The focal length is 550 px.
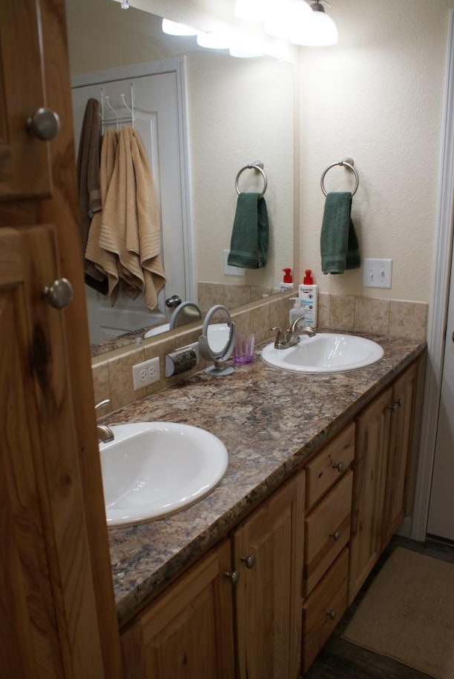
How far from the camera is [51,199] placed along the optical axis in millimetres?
581

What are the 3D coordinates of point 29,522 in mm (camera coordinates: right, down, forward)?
(-215, 200, 603)

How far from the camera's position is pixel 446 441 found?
7.49ft

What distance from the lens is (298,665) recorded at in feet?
5.14

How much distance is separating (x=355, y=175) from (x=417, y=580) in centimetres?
162

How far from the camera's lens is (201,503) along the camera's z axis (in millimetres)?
1095

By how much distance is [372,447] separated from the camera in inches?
73.9

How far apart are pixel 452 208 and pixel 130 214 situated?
4.00 feet

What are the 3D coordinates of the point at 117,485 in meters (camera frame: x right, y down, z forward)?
(-0.26, 0.35, 1.31)

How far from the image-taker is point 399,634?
1.90 meters

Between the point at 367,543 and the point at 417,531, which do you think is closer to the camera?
the point at 367,543

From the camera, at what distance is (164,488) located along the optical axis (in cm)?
131

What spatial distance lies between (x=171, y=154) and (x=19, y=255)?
127 centimetres

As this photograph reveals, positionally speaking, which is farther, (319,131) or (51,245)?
(319,131)

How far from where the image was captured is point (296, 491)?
136 centimetres

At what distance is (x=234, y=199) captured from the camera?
2088mm

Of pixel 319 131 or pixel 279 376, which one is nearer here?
pixel 279 376

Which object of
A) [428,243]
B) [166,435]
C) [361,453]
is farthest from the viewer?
[428,243]

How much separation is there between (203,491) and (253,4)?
64.8 inches

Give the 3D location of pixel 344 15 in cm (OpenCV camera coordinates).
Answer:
(45, -124, 213)

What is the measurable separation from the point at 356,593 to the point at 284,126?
1803 mm

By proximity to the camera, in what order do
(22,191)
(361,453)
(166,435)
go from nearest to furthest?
(22,191), (166,435), (361,453)

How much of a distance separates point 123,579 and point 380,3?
2125 millimetres
